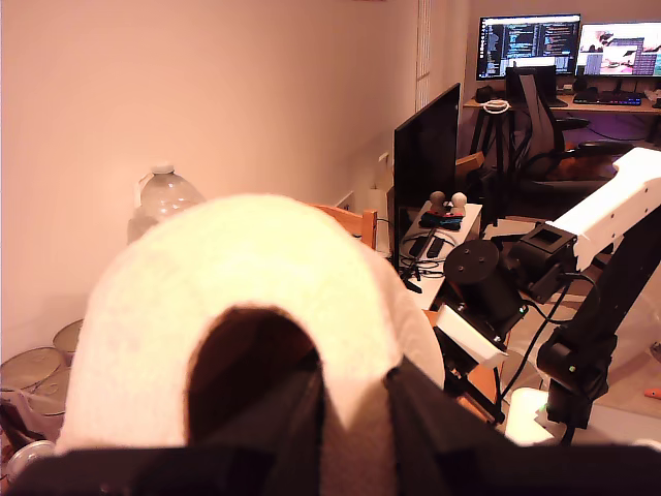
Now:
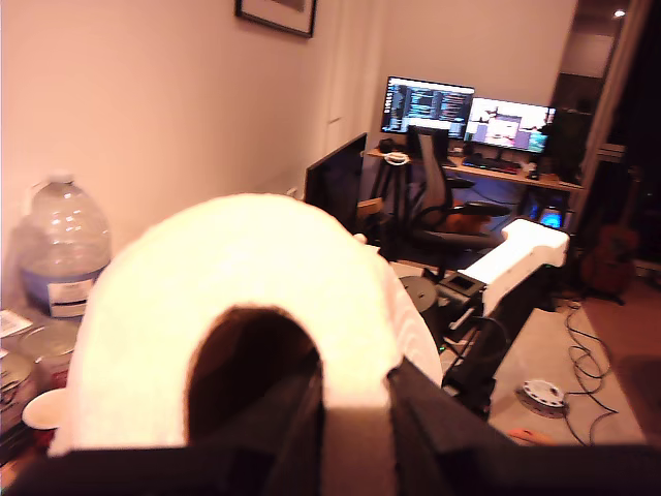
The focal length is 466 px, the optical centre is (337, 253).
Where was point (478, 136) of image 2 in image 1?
[591, 68]
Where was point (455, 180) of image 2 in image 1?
[566, 121]
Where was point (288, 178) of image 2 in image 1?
[379, 144]
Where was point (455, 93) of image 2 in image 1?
[560, 23]
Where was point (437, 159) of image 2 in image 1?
[542, 101]
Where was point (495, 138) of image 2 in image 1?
[611, 68]
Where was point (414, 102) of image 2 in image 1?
[513, 41]
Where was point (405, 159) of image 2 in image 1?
[506, 106]
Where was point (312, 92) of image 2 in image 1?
[396, 49]
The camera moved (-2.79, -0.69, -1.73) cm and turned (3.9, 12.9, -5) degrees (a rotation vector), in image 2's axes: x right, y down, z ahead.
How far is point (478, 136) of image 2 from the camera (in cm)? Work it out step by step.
Match in image 1: (591, 68)
Lens distortion: small
Corrected for the turn = (591, 68) rotated by (-3.9, -12.9, 5) degrees = (476, 134)
Shift in x = 476 - 478 = -2 px, too small to triangulate
Estimated depth ≈ 347.2 cm
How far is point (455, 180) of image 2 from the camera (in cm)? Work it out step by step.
Match in image 1: (566, 121)
Lens distortion: small
Corrected for the turn = (566, 121) rotated by (-3.9, -12.9, 5) degrees = (453, 178)
Shift in x = 453 - 455 = -2 px, too small to triangulate
Estimated depth ≈ 284.0 cm
